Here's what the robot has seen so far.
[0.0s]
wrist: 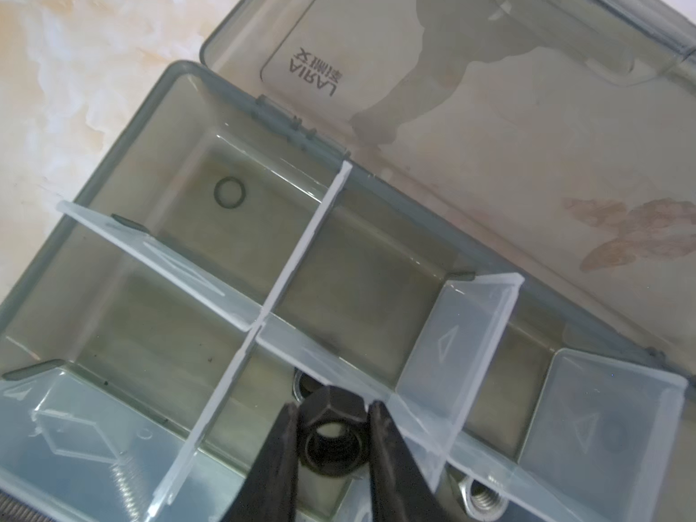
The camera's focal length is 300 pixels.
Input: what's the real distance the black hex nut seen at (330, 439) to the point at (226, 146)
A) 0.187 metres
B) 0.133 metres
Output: B
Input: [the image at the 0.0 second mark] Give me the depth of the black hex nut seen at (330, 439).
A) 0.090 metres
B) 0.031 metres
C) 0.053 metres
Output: A
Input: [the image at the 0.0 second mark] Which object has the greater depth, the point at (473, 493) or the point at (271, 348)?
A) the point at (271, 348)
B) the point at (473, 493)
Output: B
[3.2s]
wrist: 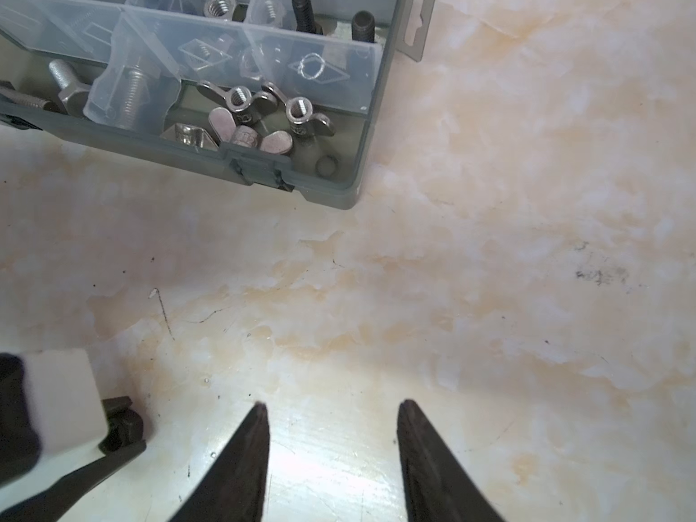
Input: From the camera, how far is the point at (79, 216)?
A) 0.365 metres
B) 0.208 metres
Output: B
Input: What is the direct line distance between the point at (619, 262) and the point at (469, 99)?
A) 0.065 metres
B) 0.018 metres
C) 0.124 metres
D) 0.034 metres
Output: C
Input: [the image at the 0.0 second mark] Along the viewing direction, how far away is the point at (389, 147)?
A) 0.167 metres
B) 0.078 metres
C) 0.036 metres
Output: A
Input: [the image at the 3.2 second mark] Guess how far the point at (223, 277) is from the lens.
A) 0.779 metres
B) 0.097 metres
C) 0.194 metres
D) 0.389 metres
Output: C
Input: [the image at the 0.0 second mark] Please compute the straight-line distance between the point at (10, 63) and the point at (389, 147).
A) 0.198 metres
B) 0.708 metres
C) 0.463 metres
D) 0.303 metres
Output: A
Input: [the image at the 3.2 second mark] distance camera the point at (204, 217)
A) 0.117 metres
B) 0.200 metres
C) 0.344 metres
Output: B
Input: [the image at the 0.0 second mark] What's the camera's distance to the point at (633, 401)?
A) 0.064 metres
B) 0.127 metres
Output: B
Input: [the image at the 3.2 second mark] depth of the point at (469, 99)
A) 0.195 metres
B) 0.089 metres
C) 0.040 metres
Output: A
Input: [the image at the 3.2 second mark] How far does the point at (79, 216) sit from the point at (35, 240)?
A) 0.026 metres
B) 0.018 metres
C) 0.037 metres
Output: C
